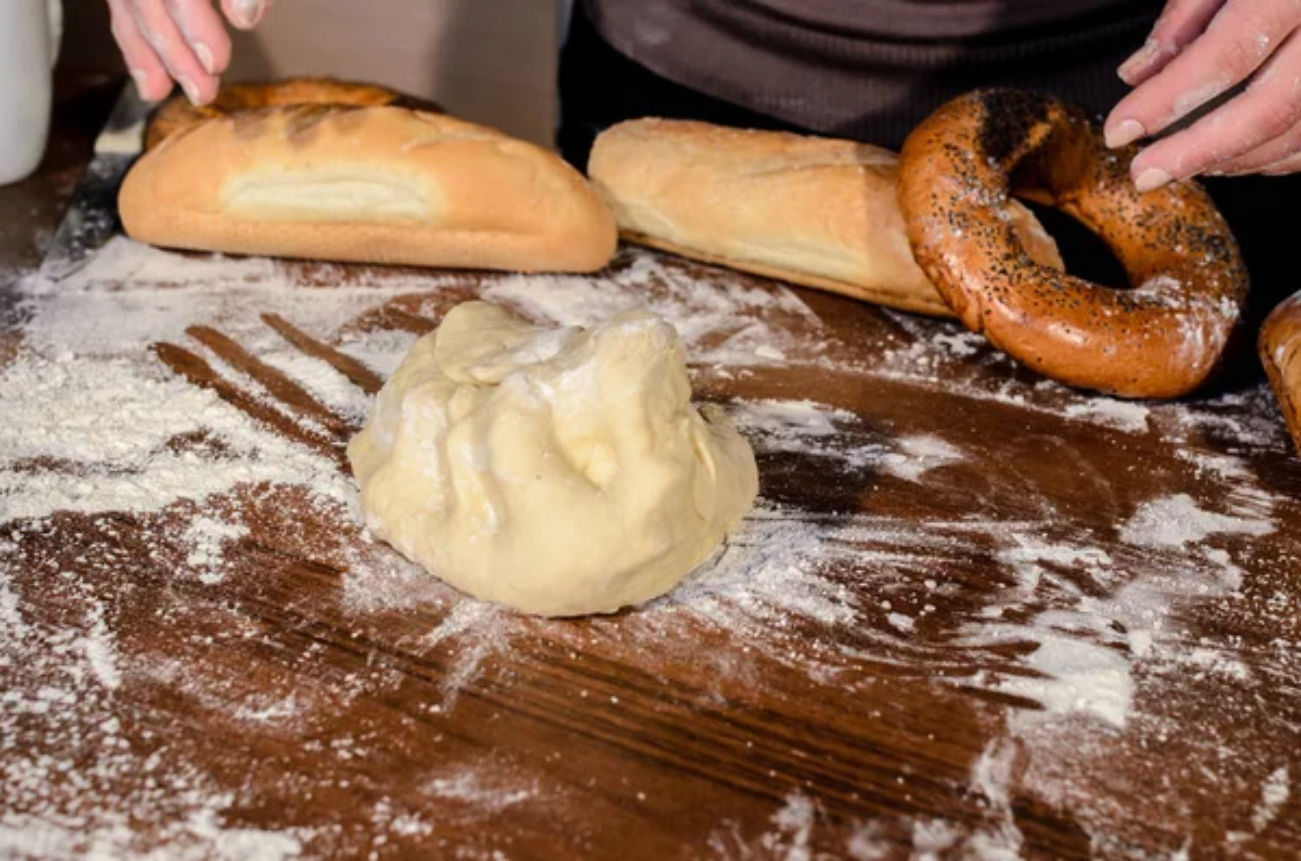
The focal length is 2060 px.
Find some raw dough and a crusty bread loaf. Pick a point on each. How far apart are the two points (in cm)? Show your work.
Raw dough: at (551, 463), depth ~ 80.6 cm
Crusty bread loaf: at (367, 191), depth ~ 103.4 cm
Offset across the image ~ 16.8 cm
Depth offset = 103.4 - 80.6 = 22.8 cm
Total distance = sqrt(offset across the image**2 + depth offset**2) = sqrt(16.8**2 + 22.8**2) = 28.3 cm
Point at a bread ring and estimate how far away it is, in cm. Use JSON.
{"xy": [1048, 298], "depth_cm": 95.8}
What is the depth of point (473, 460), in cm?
81.5
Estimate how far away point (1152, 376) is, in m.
0.960
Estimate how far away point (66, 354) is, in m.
0.958
